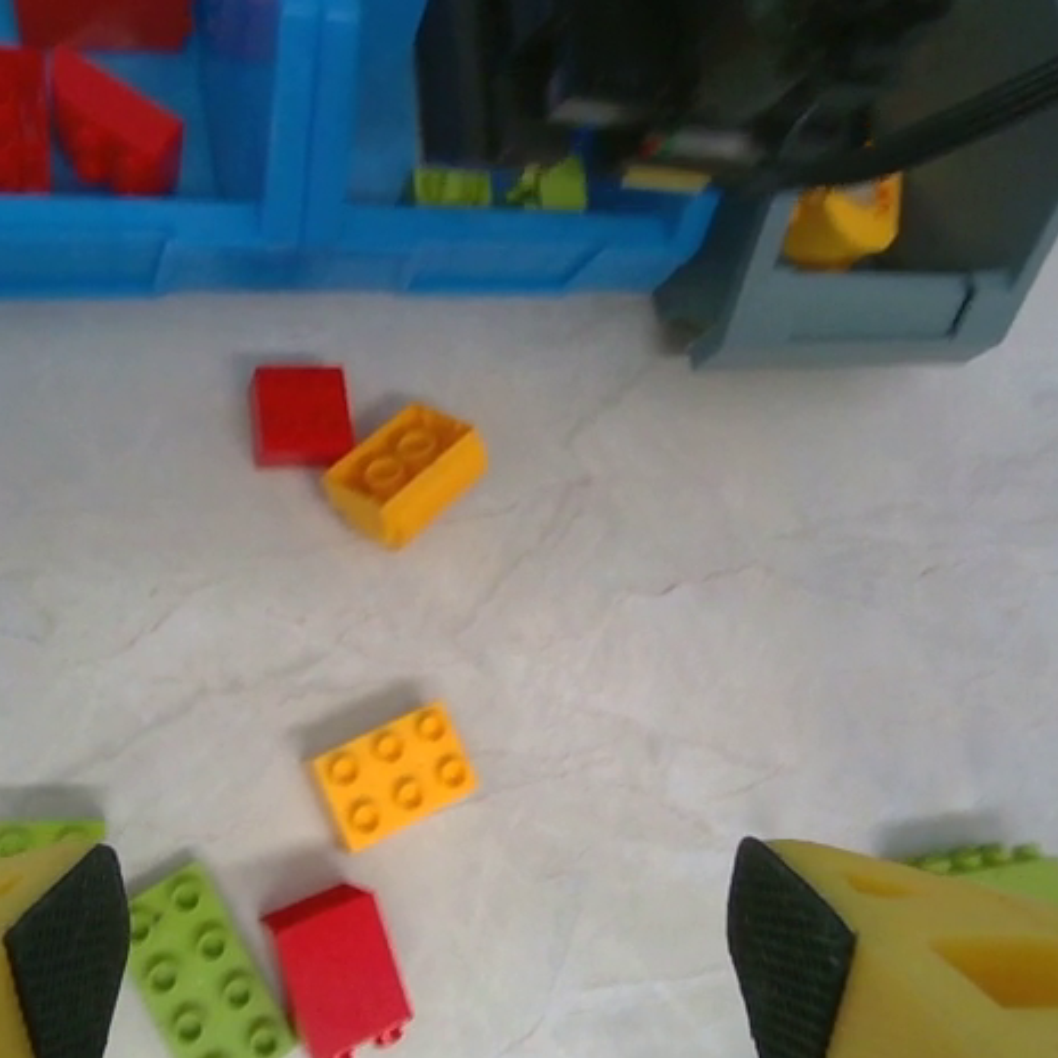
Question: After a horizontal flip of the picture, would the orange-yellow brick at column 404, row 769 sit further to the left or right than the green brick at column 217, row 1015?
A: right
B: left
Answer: B: left

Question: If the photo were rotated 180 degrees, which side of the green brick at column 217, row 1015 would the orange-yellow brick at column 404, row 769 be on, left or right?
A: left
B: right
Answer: A: left

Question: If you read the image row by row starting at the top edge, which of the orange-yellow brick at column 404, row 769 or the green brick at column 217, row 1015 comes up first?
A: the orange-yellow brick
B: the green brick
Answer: A: the orange-yellow brick

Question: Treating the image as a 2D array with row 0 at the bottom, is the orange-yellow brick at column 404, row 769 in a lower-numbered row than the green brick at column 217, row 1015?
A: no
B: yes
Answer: A: no

